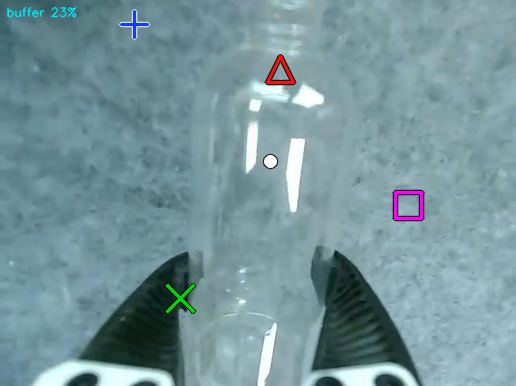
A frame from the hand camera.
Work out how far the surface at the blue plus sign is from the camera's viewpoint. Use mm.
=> 128
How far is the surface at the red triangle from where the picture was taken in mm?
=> 129
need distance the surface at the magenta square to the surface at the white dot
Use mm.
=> 66
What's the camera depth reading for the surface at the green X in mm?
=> 100
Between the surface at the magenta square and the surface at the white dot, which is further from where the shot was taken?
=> surface at the magenta square
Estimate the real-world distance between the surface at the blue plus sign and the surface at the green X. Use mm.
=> 96
